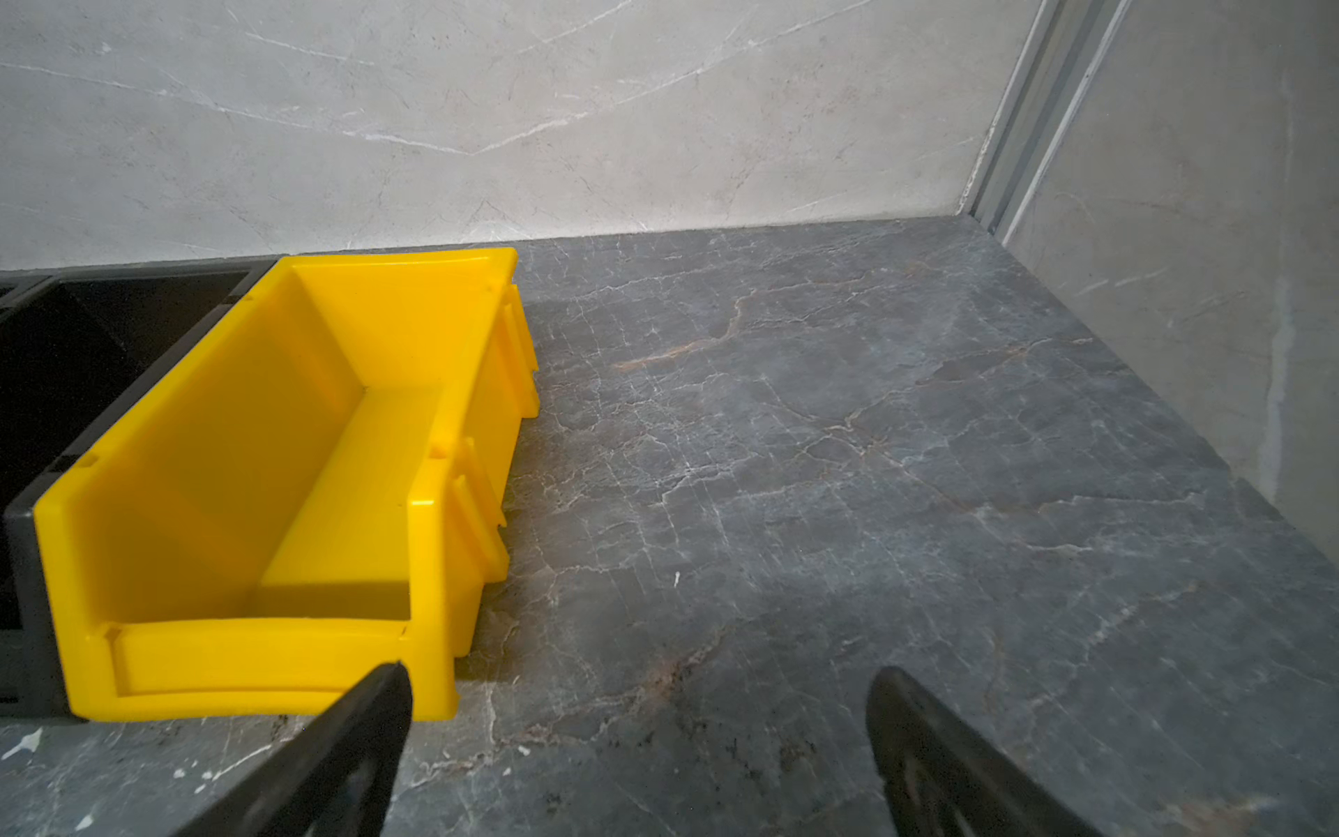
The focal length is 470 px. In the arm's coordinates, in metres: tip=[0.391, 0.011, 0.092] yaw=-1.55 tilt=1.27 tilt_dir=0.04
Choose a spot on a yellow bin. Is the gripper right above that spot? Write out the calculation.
Yellow bin: pixel (267, 536)
Spot straight below the gripper: (650, 779)
Offset right in the image ≈ -0.161 m
Offset up in the image ≈ 0.079 m
Image right, in the arm's axes = (cos(yaw), sin(yaw)) = (cos(-1.55), sin(-1.55)) = (0.021, -1.000)
Image up, in the arm's axes = (-sin(yaw), cos(yaw)) = (1.000, 0.021)
Move = offset right · image right + offset up · image up = -0.161 · (0.021, -1.000) + 0.079 · (1.000, 0.021) = (0.076, 0.163) m
New position = tip + move = (0.391, 0.011) + (0.076, 0.163) = (0.467, 0.174) m
Length of the move = √(0.076² + 0.163²) = 0.180 m
Lined up (within 0.02 m)? 0.180 ≥ 0.02, so no
